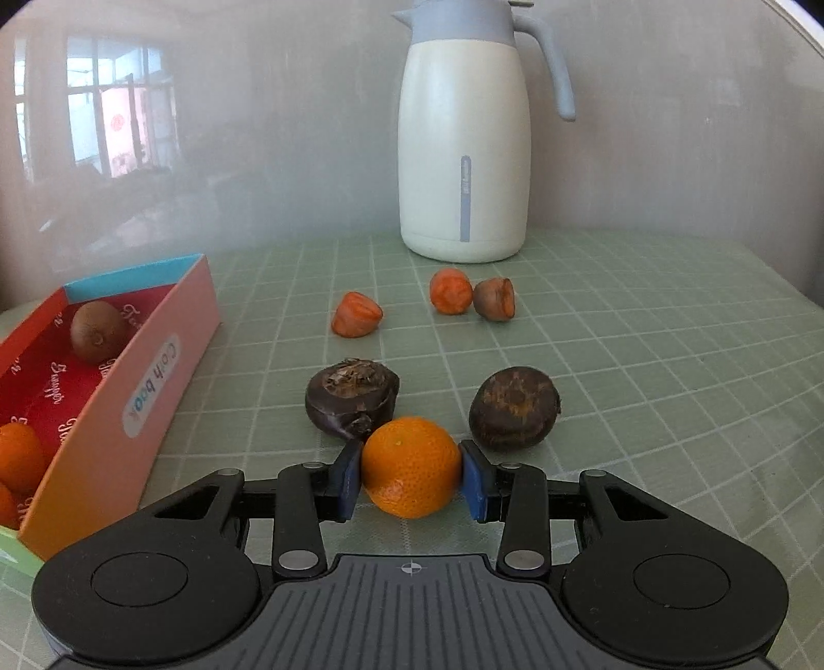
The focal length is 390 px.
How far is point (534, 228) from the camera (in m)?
0.43
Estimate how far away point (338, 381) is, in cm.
17.4
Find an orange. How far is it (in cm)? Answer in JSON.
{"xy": [410, 459], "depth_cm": 12.1}
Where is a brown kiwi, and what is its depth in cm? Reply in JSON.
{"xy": [98, 327], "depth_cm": 21.6}
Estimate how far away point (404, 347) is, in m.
0.24
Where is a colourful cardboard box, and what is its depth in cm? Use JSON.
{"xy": [101, 422], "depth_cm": 11.8}
